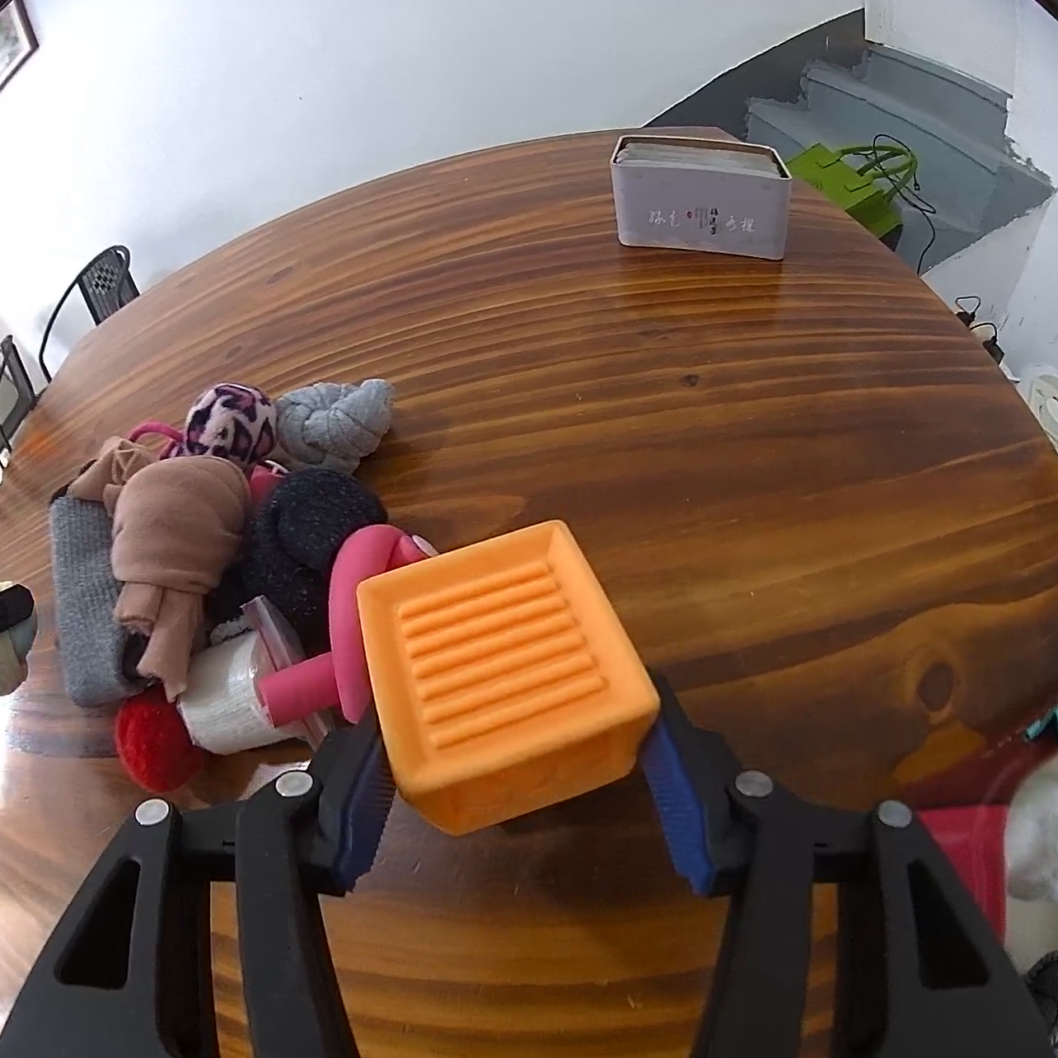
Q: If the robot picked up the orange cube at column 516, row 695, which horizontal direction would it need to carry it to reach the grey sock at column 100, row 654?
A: left
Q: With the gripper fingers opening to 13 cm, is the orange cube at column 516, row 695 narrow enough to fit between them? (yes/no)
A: yes
